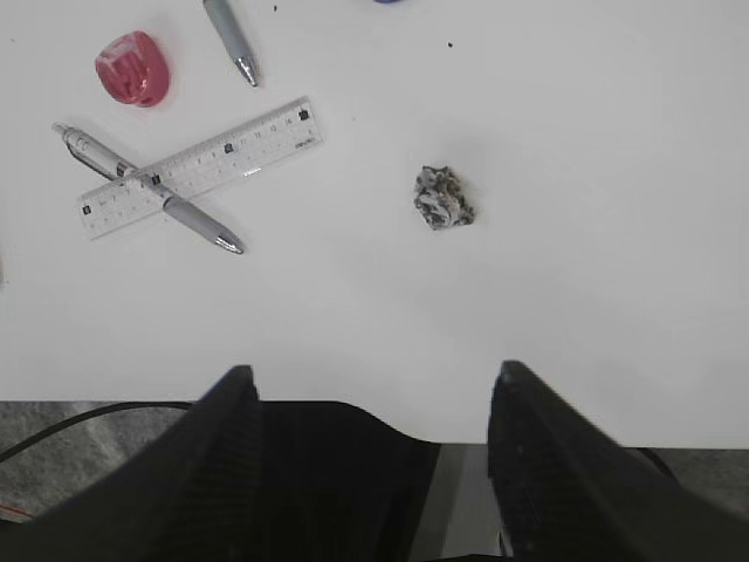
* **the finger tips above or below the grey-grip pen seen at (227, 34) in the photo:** Below.
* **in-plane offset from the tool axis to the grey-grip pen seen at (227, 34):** Left: 77mm, up: 53mm.
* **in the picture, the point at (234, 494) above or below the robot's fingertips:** Below.
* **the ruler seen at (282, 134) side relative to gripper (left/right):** Left.
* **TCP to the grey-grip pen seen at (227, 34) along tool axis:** 257mm.
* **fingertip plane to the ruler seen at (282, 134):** 239mm.
